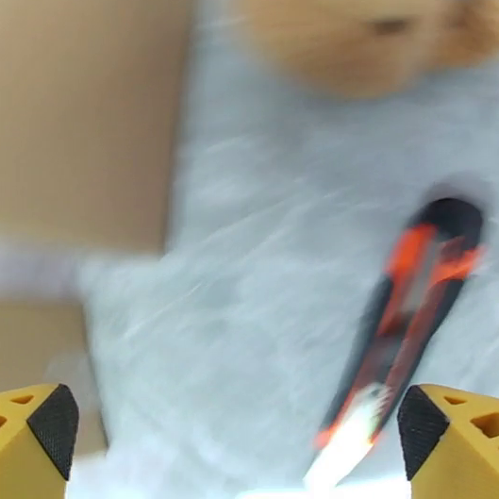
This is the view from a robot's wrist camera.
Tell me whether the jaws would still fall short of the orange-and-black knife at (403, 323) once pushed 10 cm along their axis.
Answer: no
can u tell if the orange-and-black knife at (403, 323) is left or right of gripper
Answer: right
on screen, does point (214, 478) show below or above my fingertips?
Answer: below
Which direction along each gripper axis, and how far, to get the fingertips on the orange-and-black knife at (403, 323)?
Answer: 7.6 cm right, 3.9 cm down, 7.0 cm forward
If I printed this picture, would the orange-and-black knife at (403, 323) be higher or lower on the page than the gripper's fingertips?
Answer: higher
